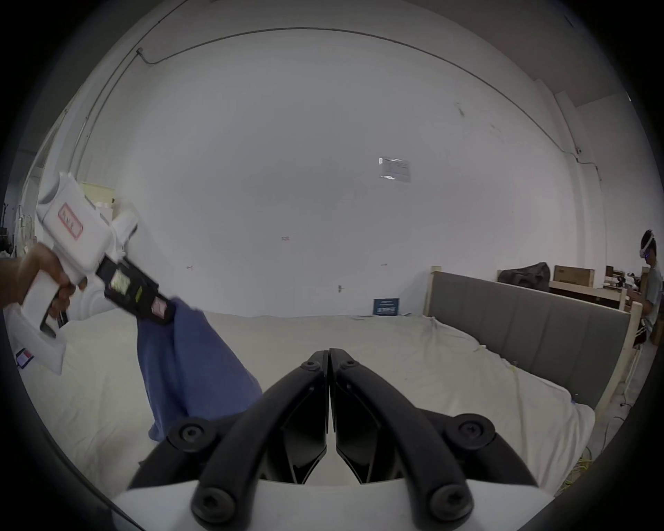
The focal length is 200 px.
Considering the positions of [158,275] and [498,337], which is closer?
[498,337]

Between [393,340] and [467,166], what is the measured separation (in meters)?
1.456

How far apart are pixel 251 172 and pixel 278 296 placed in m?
0.782

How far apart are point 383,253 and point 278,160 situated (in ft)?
2.858

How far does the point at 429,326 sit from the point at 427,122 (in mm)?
1462

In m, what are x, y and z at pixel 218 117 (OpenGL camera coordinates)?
(-0.810, 1.058, -0.983)

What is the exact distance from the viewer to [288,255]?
44.40 inches

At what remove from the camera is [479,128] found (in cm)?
119.5

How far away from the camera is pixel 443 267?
124.8 centimetres

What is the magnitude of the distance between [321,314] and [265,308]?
347 mm

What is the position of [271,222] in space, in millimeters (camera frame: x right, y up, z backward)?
(-358, 254, -1102)

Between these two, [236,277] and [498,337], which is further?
[236,277]

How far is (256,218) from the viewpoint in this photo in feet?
3.576

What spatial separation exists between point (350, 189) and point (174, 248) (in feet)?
3.982

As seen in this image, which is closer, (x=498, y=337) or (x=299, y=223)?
(x=498, y=337)

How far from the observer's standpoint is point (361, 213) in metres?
1.156

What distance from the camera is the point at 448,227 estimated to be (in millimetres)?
1230

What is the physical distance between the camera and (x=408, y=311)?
4.067 feet

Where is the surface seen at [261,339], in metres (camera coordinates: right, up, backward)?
(-0.305, -0.318, -0.782)

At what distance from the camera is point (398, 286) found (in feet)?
3.997

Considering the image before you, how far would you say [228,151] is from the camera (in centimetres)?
102.6
